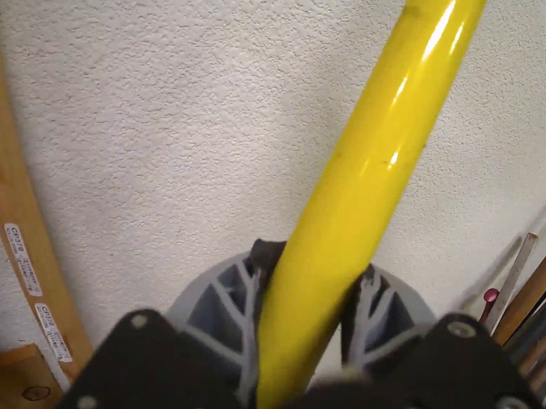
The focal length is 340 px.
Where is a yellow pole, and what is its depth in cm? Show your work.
Position in the image: (335, 238)
Edges: (357, 103), (427, 137)
Span in the image = √((427 - 357)² + (137 - 103)²) = 78 px
Actual span ≈ 2.6 cm
Depth = focal length × actual span / span in the image = 340 × 2.6 / 78 = 11.3 cm
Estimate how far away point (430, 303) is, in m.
0.559
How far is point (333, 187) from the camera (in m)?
0.108
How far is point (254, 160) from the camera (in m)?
0.298
